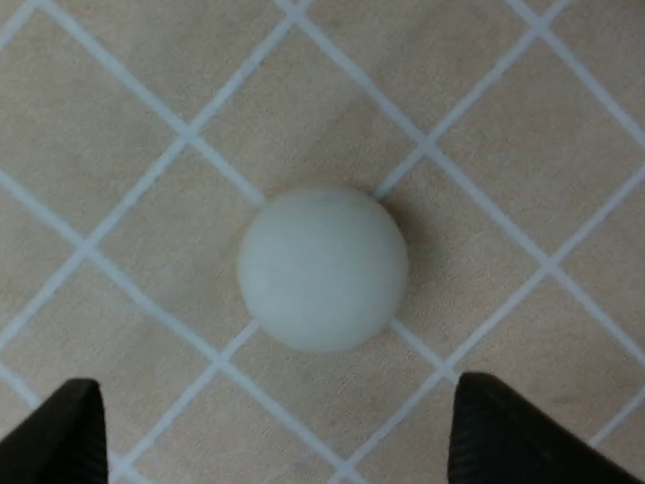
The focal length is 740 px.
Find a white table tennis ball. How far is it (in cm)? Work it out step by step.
Pixel: (322, 251)
Edge pixels: (238, 269), (407, 269)
Span in the image = 407 - 238 = 169 px
Physical span ≈ 3.8 cm
Distance = focal length × physical span / span in the image = 740 × 3.8 / 169 = 16.6 cm
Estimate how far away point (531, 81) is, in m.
0.19
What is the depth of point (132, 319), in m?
0.20
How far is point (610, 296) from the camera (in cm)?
20.4
